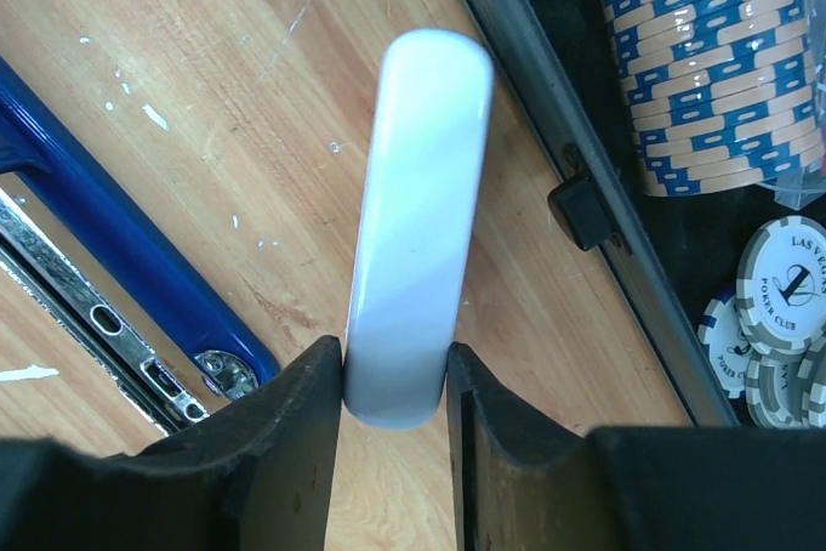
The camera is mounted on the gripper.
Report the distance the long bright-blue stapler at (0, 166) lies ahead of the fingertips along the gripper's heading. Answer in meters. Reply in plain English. Around 0.028 m forward.
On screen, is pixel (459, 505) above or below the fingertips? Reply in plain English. Pixel (459, 505) appears below the fingertips in the photo.
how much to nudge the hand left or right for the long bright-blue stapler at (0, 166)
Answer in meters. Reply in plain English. 0.102 m left to line up with the long bright-blue stapler at (0, 166).
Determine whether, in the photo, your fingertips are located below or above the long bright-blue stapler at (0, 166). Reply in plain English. In the photo, the fingertips are below the long bright-blue stapler at (0, 166).
